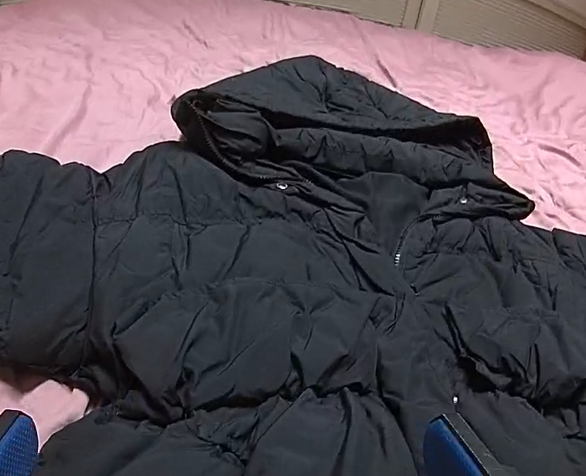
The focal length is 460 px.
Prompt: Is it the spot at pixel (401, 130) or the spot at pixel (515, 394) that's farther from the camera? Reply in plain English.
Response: The spot at pixel (401, 130) is the more distant one.

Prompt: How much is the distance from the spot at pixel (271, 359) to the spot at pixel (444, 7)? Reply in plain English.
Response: Looks like 152 cm.

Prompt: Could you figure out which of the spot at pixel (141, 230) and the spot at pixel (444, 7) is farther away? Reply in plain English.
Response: I think the spot at pixel (444, 7).

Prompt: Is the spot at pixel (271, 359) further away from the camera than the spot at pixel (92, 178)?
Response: no

